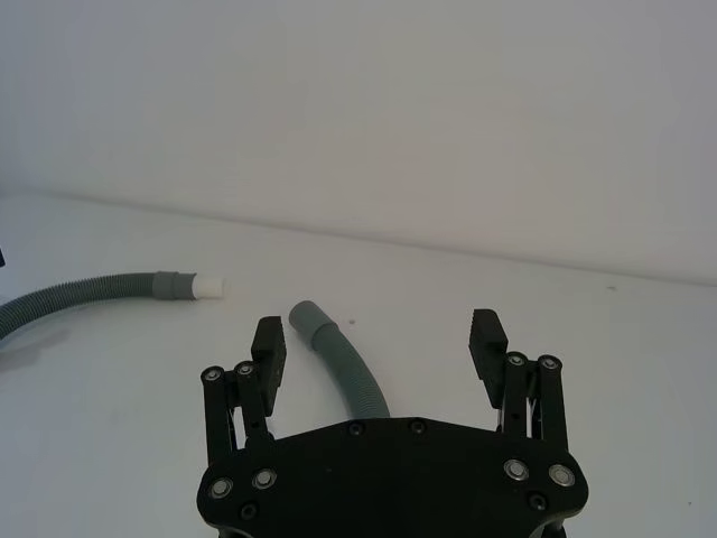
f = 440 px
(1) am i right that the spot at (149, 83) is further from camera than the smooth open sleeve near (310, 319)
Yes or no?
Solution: Yes
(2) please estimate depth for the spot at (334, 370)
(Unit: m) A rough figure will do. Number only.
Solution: 0.30
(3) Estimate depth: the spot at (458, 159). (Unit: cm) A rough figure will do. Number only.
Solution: 44
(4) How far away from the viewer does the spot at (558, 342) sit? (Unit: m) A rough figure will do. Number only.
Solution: 0.34
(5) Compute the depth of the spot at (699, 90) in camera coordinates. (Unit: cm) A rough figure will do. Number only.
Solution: 35
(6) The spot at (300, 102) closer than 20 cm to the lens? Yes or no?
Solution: No
